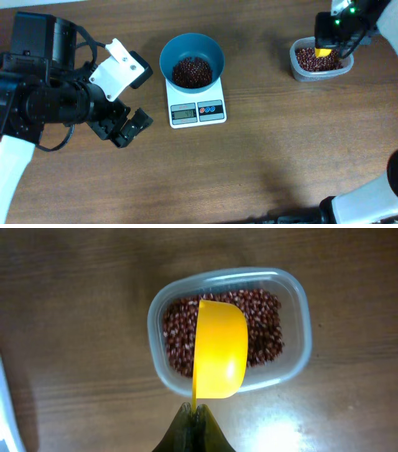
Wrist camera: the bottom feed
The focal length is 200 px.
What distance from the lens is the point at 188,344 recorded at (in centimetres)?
22.1

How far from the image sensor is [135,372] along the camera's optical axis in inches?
10.58

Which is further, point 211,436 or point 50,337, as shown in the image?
point 50,337

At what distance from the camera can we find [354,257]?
277mm

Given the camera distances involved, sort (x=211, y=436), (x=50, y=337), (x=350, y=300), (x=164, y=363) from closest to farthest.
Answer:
(x=211, y=436)
(x=164, y=363)
(x=50, y=337)
(x=350, y=300)

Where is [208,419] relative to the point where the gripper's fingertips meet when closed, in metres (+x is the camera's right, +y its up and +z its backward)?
(0.004, 0.006, 0.021)

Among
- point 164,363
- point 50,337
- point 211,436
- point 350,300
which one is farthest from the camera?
point 350,300

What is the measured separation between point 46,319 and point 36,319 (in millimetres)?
13

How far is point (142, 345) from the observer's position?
0.267m

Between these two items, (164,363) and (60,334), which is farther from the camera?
(60,334)

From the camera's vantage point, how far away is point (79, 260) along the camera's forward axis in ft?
0.844

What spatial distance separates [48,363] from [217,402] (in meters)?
0.229

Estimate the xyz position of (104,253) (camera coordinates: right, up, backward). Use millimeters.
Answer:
(-119, 111, -259)

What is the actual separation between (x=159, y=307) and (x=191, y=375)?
0.270ft

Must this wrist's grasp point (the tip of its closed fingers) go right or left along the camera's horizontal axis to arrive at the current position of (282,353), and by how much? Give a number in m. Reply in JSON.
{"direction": "right", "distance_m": 0.096}

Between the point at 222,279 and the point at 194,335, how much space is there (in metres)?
0.066

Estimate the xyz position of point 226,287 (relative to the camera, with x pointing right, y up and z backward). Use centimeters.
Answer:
(3.1, 5.5, -21.3)

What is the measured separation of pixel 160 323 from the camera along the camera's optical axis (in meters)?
0.203

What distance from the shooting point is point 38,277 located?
25.5 cm

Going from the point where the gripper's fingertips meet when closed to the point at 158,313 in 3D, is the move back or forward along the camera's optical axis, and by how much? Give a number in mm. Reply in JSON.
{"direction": "forward", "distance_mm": 101}

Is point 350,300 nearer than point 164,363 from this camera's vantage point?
No

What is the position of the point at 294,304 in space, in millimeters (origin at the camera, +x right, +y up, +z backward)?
(100, 36, -206)

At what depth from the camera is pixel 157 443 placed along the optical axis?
276mm

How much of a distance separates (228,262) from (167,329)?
0.418 ft

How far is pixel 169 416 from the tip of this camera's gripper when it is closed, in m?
0.196

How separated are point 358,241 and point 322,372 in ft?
0.618

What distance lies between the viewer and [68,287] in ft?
0.847
